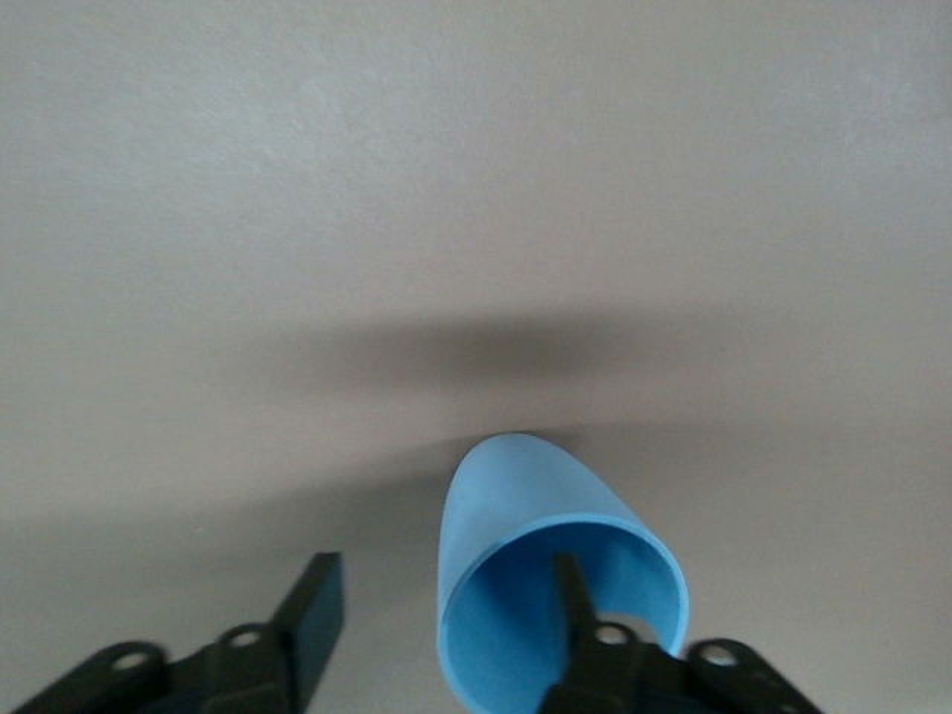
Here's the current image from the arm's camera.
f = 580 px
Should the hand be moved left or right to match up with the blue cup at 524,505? Pretty sure it's right.
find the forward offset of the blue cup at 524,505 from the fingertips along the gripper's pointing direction Looks like 19 mm.
